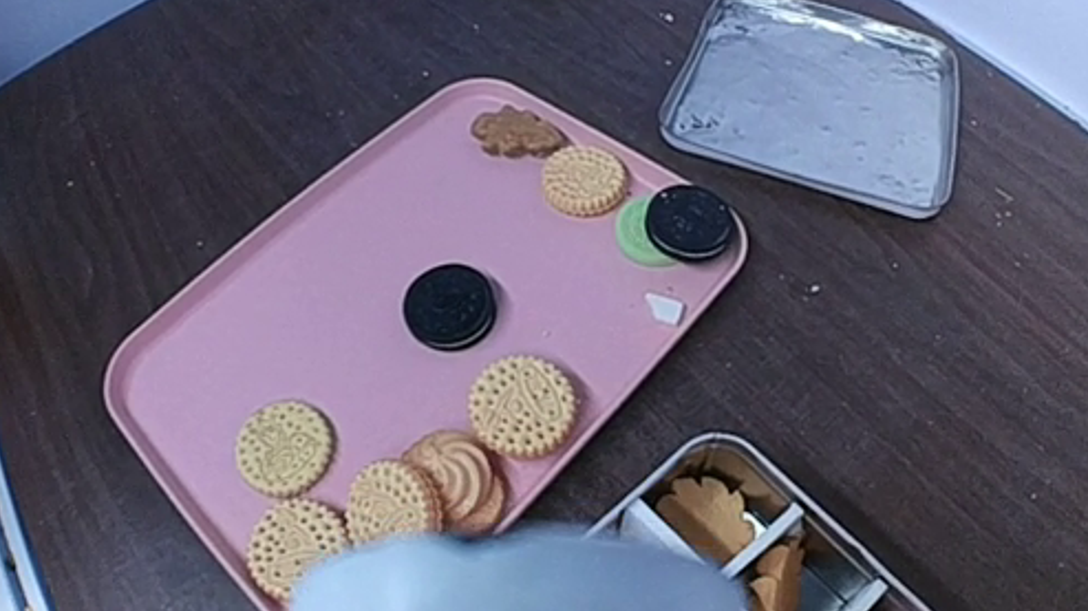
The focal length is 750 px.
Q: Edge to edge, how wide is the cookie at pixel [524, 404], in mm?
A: Something like 49 millimeters.
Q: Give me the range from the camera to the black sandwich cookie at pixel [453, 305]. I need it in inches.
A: Estimated at 14.3 inches.
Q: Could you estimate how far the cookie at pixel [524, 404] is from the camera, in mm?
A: Around 324 millimeters.
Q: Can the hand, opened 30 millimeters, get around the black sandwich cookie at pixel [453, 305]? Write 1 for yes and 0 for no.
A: 0
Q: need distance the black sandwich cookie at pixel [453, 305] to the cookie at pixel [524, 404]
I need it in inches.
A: Straight line: 2.7 inches.
